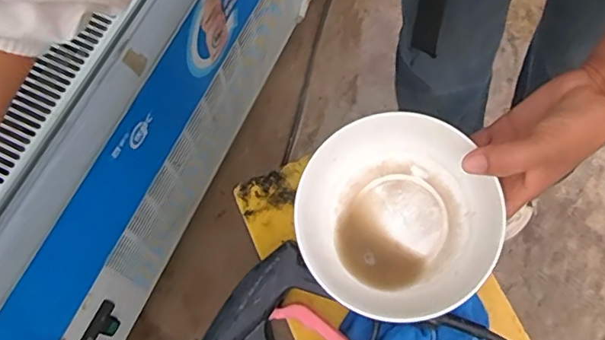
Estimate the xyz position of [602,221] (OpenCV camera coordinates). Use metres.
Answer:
(0.601, 0.104, 1.099)

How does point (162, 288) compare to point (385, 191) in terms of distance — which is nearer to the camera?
point (385, 191)

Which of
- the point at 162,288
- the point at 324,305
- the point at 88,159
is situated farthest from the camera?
the point at 162,288

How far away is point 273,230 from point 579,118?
371 mm

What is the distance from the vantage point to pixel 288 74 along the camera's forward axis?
1.221 metres

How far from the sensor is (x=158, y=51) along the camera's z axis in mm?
606

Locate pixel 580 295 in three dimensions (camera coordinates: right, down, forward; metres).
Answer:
(0.531, 0.240, 1.047)

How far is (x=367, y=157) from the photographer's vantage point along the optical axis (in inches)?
17.05

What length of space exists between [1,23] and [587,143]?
0.365 meters

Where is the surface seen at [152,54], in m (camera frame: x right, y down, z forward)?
(-0.164, -0.127, 0.602)

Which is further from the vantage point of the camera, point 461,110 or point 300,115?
point 300,115

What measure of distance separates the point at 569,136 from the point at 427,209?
0.117m

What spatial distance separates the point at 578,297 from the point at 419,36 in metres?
0.715

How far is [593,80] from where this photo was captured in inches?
14.73

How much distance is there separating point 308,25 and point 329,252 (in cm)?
92.4

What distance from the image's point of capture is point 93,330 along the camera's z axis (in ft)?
2.591

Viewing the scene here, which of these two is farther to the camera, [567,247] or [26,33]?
[567,247]

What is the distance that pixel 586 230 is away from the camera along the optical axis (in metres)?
1.094

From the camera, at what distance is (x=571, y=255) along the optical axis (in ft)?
3.535

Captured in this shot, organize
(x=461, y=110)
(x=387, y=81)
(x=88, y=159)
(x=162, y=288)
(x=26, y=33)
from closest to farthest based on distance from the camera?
(x=26, y=33)
(x=88, y=159)
(x=461, y=110)
(x=162, y=288)
(x=387, y=81)

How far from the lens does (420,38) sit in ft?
1.985

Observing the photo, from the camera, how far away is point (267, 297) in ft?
1.922

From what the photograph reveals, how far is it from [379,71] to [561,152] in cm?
86.3
